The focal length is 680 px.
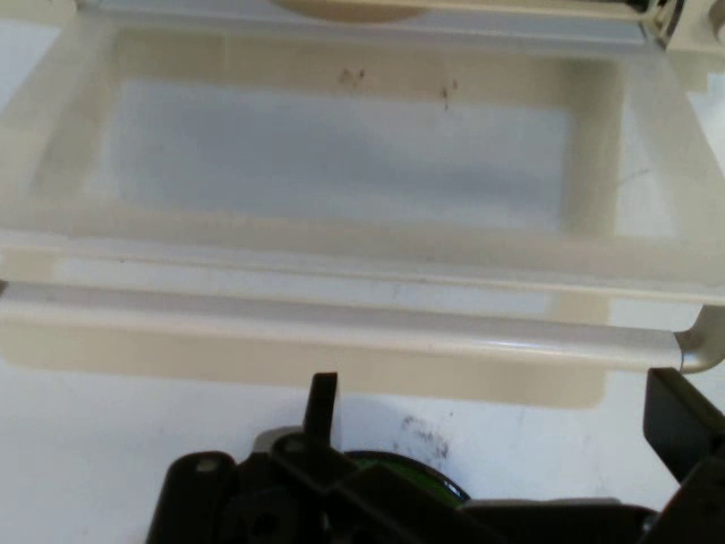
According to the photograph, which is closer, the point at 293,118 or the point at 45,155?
the point at 45,155

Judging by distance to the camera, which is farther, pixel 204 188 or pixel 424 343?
pixel 204 188

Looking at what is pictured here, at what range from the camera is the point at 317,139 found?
0.50 meters

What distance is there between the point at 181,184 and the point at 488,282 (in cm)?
26.5

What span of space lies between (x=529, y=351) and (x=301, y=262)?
0.395 ft

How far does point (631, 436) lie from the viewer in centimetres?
43.7

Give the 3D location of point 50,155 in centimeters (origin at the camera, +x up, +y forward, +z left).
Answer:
(6.6, 39.6, 17.9)

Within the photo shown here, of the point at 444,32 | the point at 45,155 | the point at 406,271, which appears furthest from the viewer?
the point at 444,32

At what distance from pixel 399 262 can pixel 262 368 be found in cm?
17.3

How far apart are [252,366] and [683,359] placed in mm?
256

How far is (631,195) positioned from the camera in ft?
1.59

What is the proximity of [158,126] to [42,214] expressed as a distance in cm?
18.0

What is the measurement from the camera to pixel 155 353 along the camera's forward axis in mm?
452

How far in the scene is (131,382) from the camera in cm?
44.6

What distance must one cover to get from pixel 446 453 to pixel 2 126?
32.5cm

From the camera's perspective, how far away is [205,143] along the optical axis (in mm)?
496

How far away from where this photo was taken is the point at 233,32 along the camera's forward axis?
0.48m

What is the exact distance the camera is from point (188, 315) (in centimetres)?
34.4

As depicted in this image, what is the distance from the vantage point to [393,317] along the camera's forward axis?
1.136ft

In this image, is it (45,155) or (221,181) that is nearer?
(45,155)

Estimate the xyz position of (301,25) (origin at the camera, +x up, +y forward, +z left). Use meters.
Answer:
(0.170, 0.477, 0.042)

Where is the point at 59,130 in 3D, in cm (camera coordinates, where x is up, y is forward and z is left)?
(8.2, 40.6, 17.8)

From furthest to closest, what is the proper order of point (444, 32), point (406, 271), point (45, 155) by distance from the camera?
point (444, 32), point (45, 155), point (406, 271)
